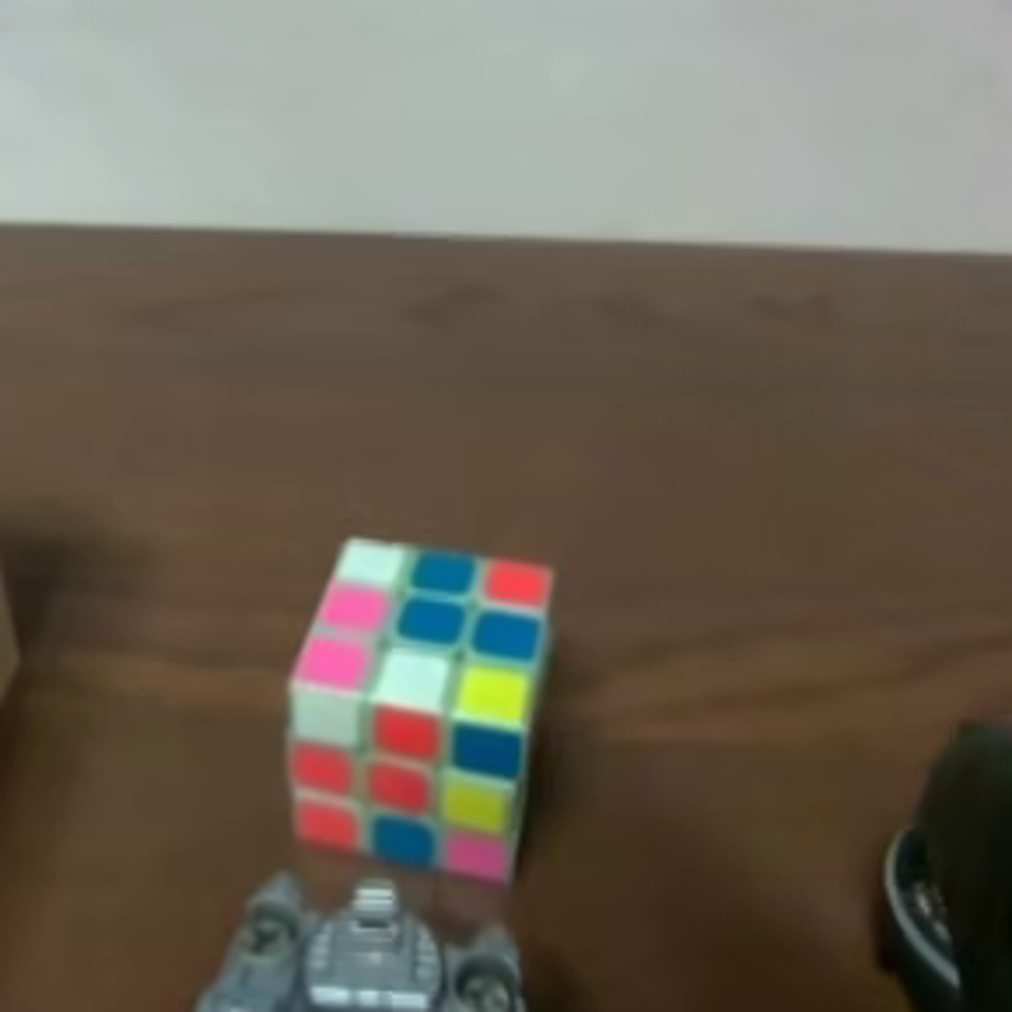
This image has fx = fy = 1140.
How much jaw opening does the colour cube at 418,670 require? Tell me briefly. Best guess: 54mm.
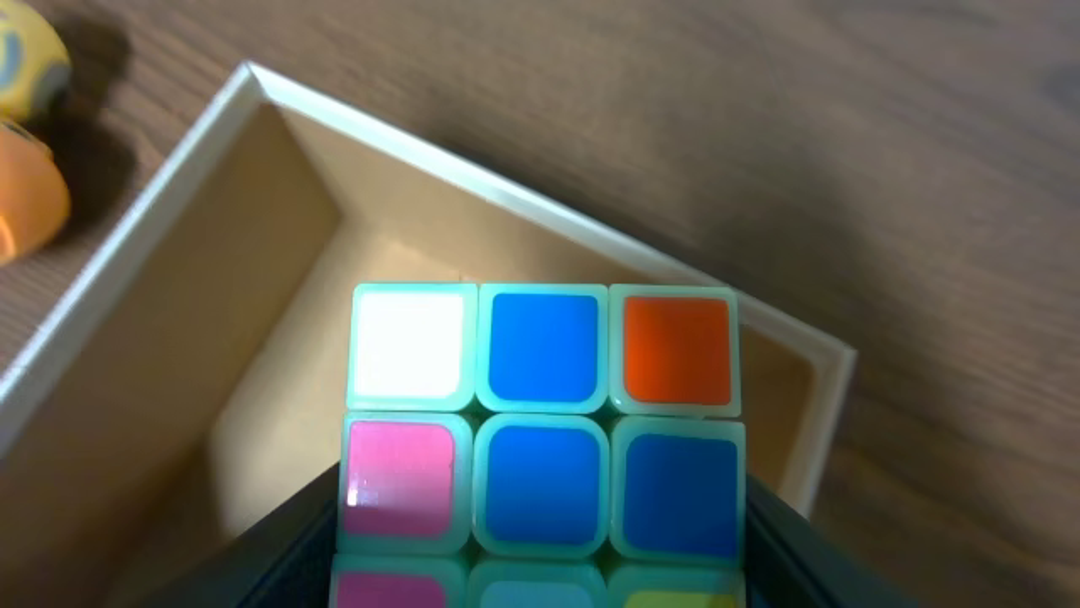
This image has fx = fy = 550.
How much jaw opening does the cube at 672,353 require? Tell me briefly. Best guess: 18mm.
